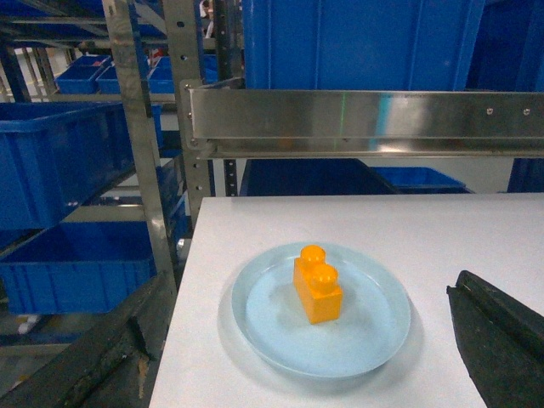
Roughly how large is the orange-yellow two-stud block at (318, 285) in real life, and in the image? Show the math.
Real size ~ 7.6 cm
Endpoints: (303, 248), (332, 319)
Apparent size = sqrt((332 - 303)**2 + (319 - 248)**2) = 77 px
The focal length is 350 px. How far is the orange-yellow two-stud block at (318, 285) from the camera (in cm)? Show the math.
Depth = focal length * real size / apparent size = 350 * 7.6 / 77 = 34.5 cm
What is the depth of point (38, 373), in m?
0.066
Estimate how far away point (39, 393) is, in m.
0.061
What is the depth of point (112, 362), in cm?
7.2
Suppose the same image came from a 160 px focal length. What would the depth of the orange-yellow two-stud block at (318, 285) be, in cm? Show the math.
Depth = focal length * real size / apparent size = 160 * 7.6 / 77 = 15.8 cm
